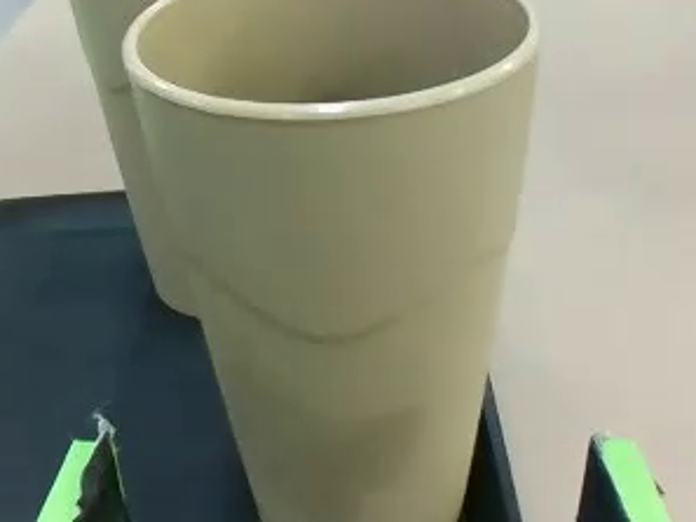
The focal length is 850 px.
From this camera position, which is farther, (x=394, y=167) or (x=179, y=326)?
(x=179, y=326)

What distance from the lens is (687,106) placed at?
469mm

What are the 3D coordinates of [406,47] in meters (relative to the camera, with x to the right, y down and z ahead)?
(0.015, -0.052, 0.204)

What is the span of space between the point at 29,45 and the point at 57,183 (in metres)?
0.21

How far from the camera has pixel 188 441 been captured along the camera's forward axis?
0.934 ft

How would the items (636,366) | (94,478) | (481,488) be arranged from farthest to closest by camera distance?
(636,366) > (481,488) > (94,478)

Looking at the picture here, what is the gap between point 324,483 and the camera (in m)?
0.21

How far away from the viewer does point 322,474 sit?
205 mm

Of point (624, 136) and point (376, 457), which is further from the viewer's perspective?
point (624, 136)

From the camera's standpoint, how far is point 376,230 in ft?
0.49

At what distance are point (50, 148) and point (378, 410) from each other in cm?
34.0

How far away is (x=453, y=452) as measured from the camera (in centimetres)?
21.8

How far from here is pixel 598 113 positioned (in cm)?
46.4

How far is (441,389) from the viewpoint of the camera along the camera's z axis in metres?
0.19

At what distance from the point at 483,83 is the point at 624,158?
30.8 cm

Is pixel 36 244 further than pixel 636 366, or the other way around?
pixel 36 244

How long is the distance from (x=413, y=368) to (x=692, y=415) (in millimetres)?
153

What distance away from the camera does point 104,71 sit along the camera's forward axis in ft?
0.88

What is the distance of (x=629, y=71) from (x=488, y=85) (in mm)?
403

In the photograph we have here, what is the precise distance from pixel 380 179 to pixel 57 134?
37.9 centimetres

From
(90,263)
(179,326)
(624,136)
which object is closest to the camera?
(179,326)

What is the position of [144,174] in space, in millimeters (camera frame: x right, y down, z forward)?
(-71, -30, 291)

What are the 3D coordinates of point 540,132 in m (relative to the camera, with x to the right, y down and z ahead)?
(0.104, -0.069, 0.449)
